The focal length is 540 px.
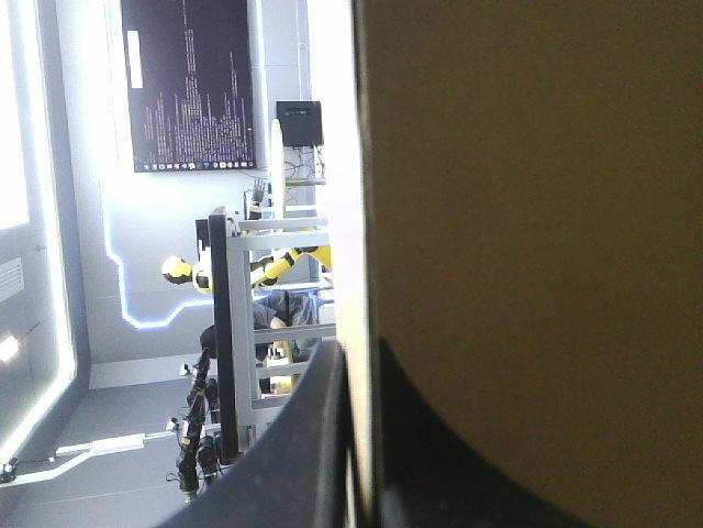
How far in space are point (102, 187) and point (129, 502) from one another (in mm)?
3151

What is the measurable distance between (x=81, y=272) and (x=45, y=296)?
62.6cm

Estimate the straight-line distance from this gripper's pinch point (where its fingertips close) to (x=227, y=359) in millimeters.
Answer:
1736

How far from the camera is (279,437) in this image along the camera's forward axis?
0.262ft

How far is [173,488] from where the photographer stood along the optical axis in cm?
398.7

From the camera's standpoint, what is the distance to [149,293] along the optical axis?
5.874 meters

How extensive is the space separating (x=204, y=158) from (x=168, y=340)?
2.023 metres

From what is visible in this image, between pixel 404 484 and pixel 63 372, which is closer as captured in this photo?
pixel 404 484

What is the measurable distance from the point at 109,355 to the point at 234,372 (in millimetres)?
4694

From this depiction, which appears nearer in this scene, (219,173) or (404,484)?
(404,484)

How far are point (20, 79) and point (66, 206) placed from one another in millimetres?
1236

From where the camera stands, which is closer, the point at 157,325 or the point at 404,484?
the point at 404,484

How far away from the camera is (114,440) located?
2.150m

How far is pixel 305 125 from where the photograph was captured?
5642 mm

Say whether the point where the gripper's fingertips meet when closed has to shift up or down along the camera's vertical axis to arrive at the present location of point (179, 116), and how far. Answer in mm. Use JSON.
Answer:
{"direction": "up", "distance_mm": 1297}

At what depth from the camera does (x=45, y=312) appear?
199.14 inches

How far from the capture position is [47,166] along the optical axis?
5186 millimetres

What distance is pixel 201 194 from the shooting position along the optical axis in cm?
585.1

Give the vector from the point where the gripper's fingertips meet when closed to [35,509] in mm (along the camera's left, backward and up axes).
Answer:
(2147, -3655, -1850)

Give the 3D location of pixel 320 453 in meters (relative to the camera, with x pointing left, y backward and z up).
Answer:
(0.004, -0.075, -0.030)

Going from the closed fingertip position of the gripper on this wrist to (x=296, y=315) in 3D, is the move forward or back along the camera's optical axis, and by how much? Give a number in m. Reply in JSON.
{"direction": "forward", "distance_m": 4.410}

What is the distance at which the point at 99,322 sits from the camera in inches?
227.79

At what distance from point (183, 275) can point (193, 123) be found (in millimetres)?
2818

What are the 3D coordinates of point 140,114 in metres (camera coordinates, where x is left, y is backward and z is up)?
(2.134, -5.635, 1.258)

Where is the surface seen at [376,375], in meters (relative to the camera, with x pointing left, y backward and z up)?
(-0.005, -0.095, -0.024)
